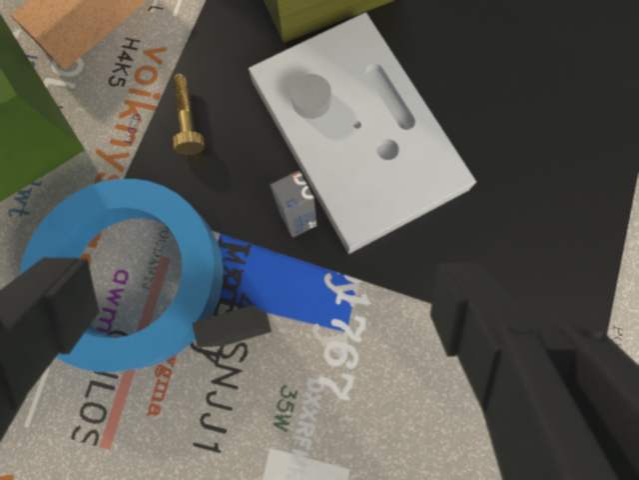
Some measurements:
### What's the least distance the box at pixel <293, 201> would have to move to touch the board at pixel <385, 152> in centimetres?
~0.9 cm

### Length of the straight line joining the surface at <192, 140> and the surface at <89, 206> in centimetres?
~7.3 cm

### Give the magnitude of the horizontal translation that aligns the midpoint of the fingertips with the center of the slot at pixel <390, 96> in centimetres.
~15.2 cm

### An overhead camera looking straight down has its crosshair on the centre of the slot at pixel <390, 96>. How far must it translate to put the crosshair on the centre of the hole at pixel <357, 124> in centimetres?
~3.0 cm

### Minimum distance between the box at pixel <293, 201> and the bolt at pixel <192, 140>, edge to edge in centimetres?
~6.7 cm

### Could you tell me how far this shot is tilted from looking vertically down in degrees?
~13°

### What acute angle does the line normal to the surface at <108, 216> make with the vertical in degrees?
~90°

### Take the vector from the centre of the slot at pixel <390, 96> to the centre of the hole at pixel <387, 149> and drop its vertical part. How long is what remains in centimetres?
~3.7 cm

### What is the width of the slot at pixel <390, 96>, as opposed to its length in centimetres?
~1.2 cm

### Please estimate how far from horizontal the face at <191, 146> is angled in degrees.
~89°

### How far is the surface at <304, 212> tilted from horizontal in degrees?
~90°

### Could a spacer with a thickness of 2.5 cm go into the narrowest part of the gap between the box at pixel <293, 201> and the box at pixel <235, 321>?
yes

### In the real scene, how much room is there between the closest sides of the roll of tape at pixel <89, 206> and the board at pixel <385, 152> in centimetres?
~7.0 cm

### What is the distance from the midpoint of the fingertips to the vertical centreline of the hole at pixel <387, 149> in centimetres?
~11.8 cm

